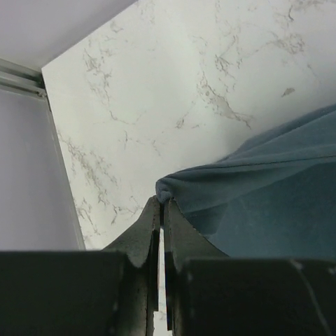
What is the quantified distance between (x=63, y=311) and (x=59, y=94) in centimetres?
39.6

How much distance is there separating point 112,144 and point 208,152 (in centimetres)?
12.5

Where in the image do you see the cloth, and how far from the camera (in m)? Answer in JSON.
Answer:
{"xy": [302, 182], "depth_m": 0.204}

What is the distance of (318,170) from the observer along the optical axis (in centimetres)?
19.9

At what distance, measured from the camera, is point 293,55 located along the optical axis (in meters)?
0.251

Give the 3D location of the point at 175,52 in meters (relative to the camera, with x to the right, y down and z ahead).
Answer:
(0.009, -0.127, 0.302)

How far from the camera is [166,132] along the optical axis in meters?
0.309

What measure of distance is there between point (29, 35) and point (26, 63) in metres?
0.066

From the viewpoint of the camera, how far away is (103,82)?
1.138 feet

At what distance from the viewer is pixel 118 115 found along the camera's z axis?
0.337m

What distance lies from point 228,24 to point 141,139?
152mm

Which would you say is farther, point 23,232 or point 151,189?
point 23,232

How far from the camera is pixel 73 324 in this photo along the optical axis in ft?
0.095

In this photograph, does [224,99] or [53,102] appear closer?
[224,99]

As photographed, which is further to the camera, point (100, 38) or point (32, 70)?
point (32, 70)

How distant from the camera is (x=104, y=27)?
0.344m

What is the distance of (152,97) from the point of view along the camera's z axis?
0.316m

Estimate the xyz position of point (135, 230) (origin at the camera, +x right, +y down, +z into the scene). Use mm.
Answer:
(-12, 22, 96)
